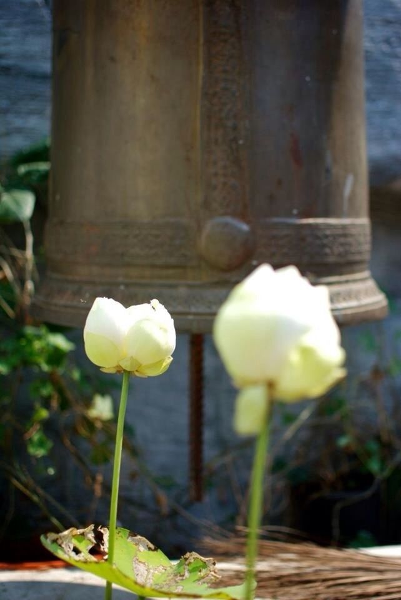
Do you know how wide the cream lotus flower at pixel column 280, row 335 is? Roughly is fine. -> Approximately 3 in.
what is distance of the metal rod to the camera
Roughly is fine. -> Approximately 61 in.
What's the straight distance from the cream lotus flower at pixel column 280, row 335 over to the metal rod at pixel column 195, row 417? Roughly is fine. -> Approximately 35 in.
